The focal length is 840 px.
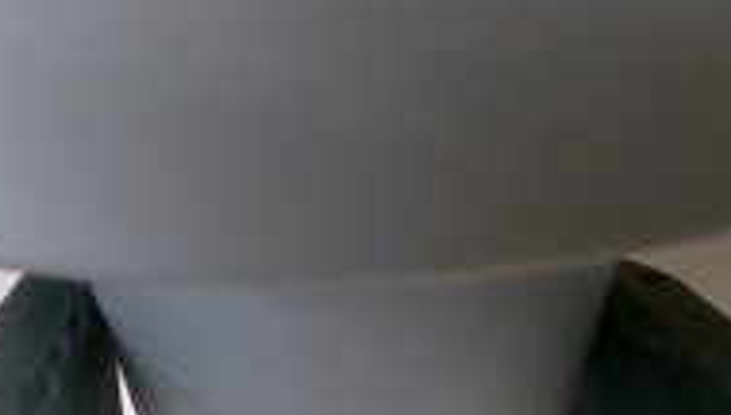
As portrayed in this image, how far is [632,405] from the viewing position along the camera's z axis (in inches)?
3.35

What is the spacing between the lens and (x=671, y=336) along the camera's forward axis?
0.268 ft

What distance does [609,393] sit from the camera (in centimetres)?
8.9

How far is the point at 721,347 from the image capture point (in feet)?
0.260

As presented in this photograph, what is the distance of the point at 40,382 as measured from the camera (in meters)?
0.071
